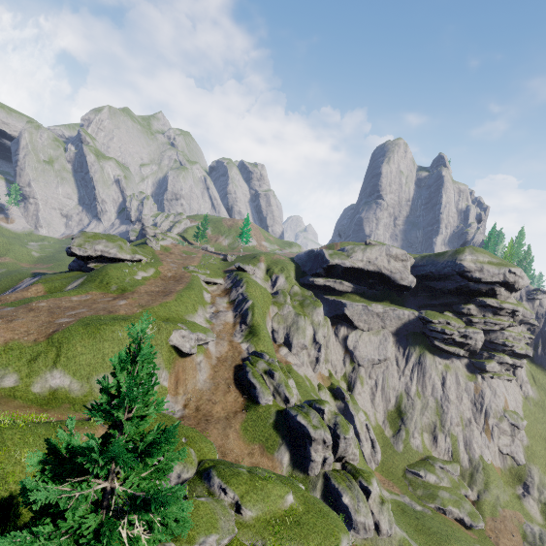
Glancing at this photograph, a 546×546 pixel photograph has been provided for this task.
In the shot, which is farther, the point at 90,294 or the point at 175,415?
the point at 90,294

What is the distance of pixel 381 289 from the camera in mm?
70739

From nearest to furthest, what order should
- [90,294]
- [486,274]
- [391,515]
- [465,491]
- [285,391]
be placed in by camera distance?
1. [391,515]
2. [285,391]
3. [90,294]
4. [465,491]
5. [486,274]

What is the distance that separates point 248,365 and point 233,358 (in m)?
3.61

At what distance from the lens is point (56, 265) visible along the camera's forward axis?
7621cm

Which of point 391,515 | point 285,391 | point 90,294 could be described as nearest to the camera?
point 391,515

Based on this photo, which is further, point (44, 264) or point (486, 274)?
point (44, 264)

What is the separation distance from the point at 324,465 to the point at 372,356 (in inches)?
1440

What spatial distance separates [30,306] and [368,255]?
5890 centimetres

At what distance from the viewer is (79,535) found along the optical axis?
8712 millimetres

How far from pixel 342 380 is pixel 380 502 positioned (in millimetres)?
33250

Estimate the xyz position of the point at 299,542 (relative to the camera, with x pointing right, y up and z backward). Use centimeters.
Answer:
(146, -1503, -1654)

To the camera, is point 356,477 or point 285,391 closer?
point 356,477

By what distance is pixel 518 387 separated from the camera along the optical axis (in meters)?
67.1

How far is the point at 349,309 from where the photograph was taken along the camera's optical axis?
64.5 m

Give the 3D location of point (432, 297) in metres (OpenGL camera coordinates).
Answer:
(35.81, -5.69, -69.73)

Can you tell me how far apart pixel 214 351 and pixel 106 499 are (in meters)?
32.0

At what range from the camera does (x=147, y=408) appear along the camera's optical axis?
923cm

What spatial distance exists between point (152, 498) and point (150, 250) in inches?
2500

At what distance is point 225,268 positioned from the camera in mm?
69733

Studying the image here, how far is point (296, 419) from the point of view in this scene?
1210 inches

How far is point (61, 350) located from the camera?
1165 inches

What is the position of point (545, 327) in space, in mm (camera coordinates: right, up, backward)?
(66906, -13582, -75718)
